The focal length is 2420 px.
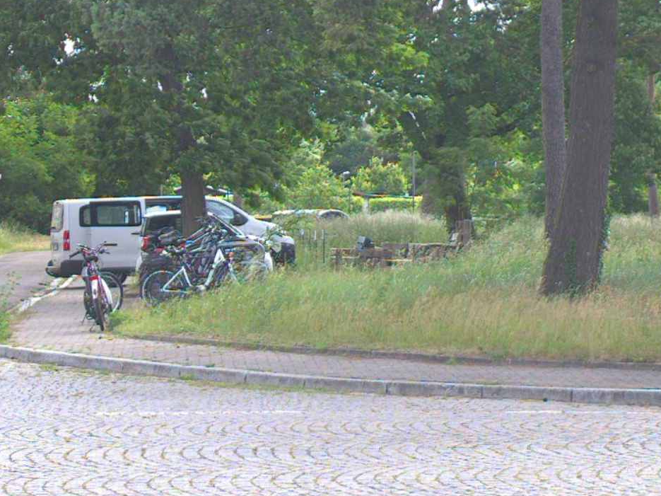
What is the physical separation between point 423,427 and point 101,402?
3774 mm

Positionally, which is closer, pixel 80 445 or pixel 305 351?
pixel 80 445

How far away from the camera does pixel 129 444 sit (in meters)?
15.0

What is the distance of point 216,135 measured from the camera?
42.5 metres

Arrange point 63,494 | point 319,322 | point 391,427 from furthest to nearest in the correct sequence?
point 319,322 → point 391,427 → point 63,494

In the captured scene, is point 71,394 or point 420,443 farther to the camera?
point 71,394

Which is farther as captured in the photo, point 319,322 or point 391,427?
point 319,322

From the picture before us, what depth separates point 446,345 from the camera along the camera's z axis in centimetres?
2328

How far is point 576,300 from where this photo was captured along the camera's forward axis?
94.6 feet

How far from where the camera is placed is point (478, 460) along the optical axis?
560 inches

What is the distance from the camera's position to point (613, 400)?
65.0ft

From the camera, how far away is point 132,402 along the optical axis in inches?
751

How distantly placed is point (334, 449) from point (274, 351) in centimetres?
967

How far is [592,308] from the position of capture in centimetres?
2753

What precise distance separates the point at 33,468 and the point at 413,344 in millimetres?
10090

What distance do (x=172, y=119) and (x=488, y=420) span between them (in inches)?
976

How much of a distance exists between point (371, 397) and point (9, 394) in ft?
9.87

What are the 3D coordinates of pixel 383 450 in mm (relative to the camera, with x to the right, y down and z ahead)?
(321, 1226, 14798)

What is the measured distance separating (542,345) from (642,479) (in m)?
9.25

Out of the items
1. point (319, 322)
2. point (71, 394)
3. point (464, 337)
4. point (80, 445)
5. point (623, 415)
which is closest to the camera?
point (80, 445)

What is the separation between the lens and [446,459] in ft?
46.8

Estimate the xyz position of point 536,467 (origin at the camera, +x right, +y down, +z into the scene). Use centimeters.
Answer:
(116, 123, 1374)

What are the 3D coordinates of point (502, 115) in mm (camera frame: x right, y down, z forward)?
(4309, -3302, 60937)
